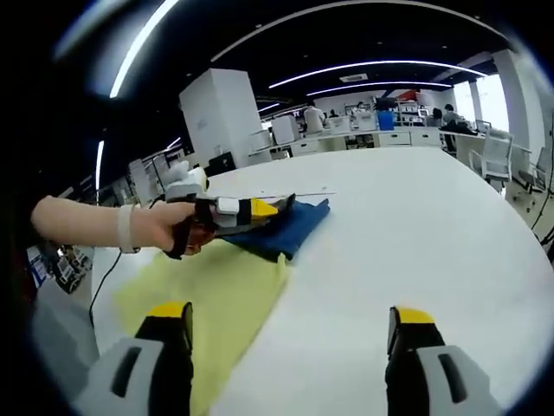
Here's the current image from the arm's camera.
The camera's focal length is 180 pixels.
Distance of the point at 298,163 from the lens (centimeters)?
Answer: 85.3
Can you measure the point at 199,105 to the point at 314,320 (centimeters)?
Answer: 357.1
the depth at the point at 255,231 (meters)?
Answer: 0.317
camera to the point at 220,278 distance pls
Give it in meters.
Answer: 0.243
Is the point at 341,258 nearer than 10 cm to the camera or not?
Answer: No
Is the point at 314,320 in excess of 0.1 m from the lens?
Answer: Yes
